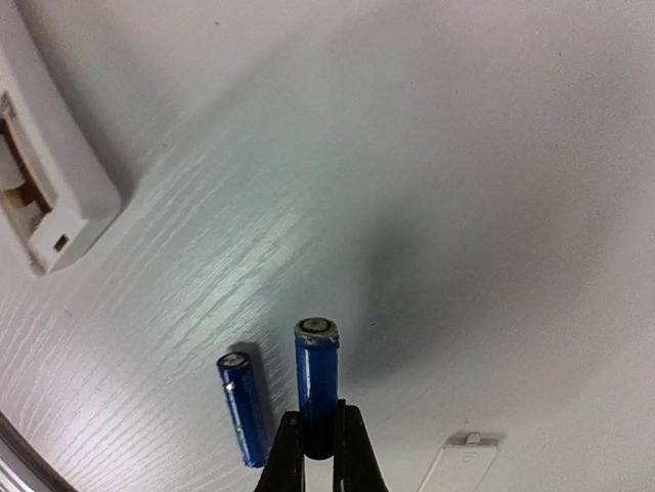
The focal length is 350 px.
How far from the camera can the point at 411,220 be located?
9.3 centimetres

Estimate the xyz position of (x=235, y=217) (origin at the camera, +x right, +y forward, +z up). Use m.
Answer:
(-0.023, 0.095, 0.008)

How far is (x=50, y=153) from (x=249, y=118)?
5.6 cm

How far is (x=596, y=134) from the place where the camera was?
0.275 ft

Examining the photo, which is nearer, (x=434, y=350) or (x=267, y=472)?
(x=267, y=472)

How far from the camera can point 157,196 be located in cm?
9.5

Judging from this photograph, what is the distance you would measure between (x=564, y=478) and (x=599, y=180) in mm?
135

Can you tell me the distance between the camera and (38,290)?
104 millimetres

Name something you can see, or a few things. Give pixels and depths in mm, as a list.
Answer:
- white table [491, 154]: 88 mm

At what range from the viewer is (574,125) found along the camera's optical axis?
0.084m

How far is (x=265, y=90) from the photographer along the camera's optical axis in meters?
0.087

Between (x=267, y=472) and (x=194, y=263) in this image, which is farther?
(x=194, y=263)

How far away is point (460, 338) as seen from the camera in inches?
3.92

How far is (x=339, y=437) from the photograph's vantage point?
0.252 feet

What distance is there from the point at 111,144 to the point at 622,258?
0.568ft

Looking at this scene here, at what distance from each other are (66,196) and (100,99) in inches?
1.41

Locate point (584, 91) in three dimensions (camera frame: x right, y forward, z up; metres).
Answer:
(0.083, 0.081, 0.048)

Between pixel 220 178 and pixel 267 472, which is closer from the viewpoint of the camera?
pixel 267 472
